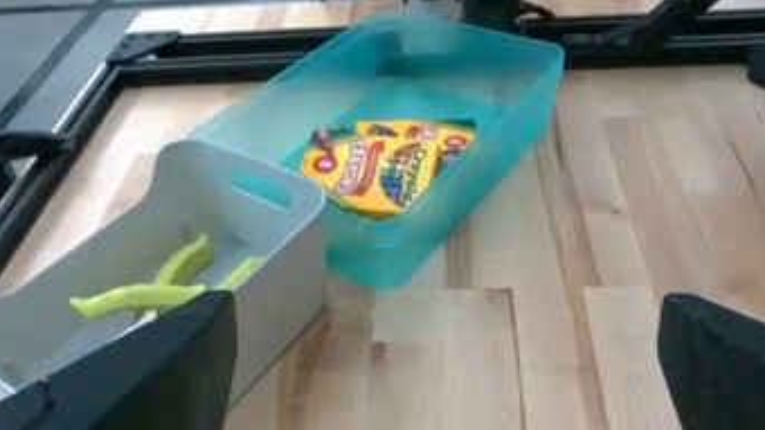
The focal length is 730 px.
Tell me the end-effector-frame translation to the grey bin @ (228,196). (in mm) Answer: Left 117 millimetres; down 117 millimetres; forward 372 millimetres
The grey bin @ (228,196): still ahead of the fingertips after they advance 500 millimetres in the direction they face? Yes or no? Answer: No
